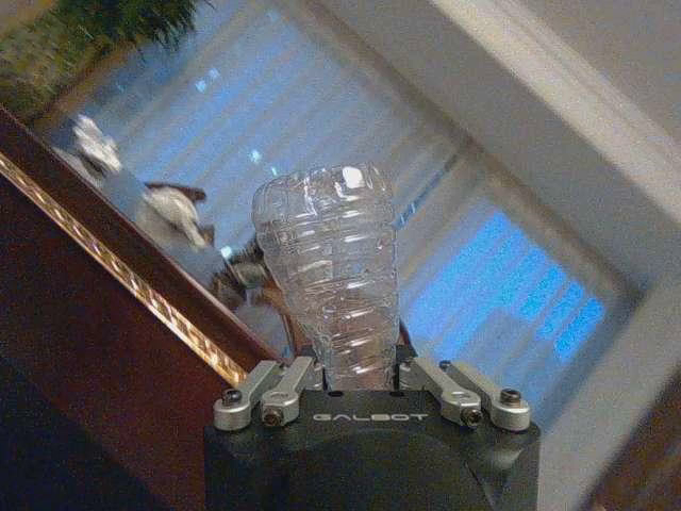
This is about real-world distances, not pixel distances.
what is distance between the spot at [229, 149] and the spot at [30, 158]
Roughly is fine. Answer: I'd say 2.3m.
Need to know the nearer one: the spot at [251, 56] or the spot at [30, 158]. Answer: The spot at [30, 158], I think.
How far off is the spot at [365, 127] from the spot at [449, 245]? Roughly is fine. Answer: Close to 0.9m.
